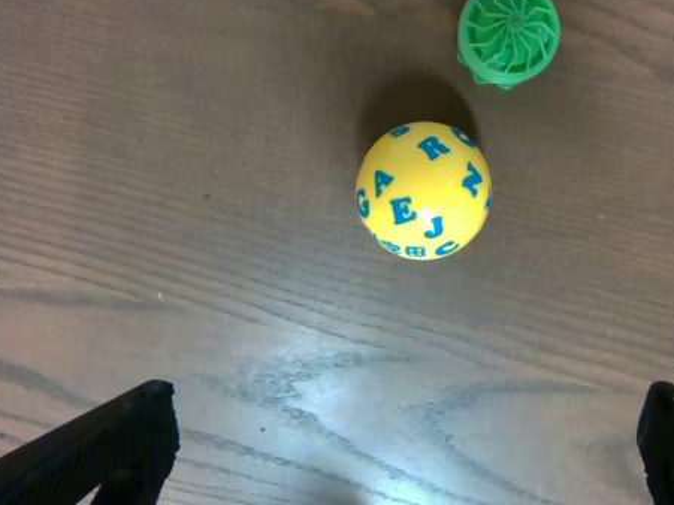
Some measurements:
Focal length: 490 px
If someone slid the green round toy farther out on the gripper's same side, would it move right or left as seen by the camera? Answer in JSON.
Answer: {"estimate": "right"}
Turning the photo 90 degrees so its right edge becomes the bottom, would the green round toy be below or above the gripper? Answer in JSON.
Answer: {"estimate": "below"}
